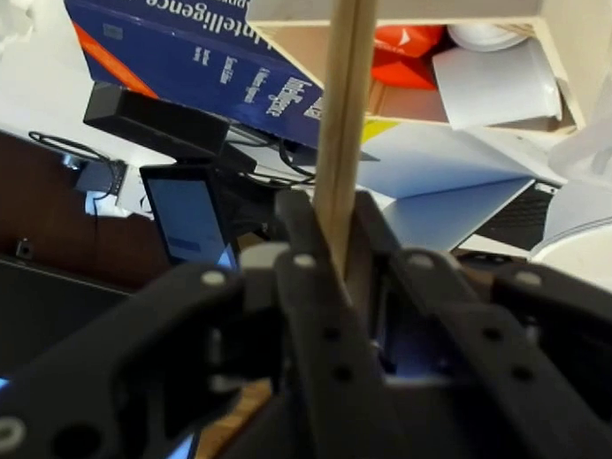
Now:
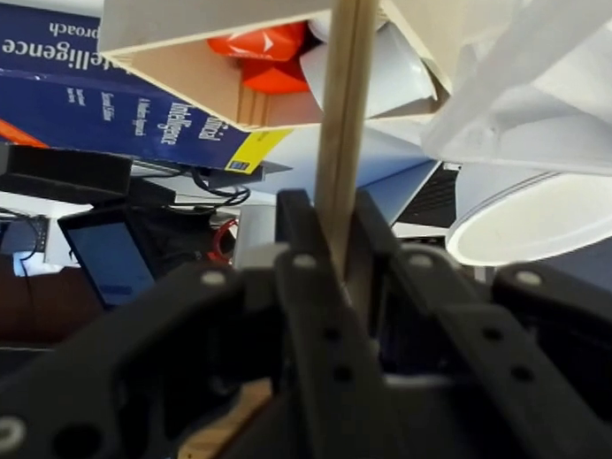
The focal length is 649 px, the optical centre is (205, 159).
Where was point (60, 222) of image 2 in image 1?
[141, 170]
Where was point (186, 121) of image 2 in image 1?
[297, 97]
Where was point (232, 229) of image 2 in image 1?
hidden
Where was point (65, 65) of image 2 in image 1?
[200, 25]
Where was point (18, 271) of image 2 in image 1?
[88, 209]
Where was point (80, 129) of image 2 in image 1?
[193, 86]
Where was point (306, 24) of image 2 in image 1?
[446, 28]
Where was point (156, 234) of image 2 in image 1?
[228, 199]
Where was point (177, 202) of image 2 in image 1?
[255, 172]
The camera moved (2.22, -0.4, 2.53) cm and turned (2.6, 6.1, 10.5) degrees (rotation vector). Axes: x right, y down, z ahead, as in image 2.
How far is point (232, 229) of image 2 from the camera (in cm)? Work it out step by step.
Match in image 1: hidden, so can't triangulate
Depth by eye ≈ 116.1 cm
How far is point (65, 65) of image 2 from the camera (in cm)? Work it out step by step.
Match in image 1: (200, 25)
Lens distortion: small
Without the rotation = (200, 25) rotated by (-2.6, -6.1, -10.5) degrees = (110, 64)
Disparity in x = 110 - 65 = 45 px
Pixels from centre = 110 - 205 = -95 px
Depth = (focal length × move right - pixels from centre × move ahead) / disparity = (649 × 2.22 - (-95) × 2.53) / 45 = (1440.78 - (-240.35)) / 45 = 1681.13 / 45 = 37.4 cm
